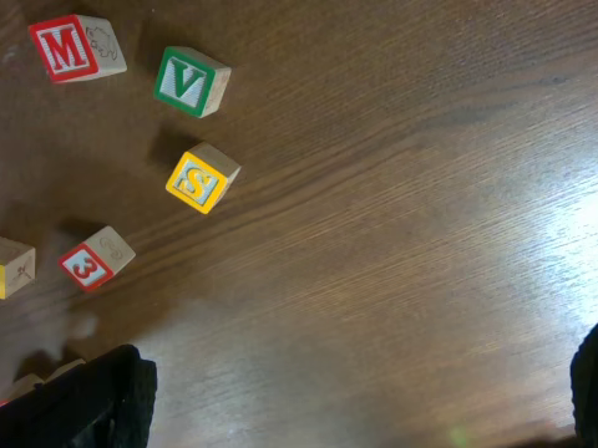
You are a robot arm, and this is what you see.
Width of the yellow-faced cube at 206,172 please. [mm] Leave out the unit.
32
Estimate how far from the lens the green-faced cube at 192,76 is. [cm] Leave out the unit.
22.6
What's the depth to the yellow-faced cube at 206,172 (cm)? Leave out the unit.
24.8
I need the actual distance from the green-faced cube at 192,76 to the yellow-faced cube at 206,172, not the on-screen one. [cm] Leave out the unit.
5.6
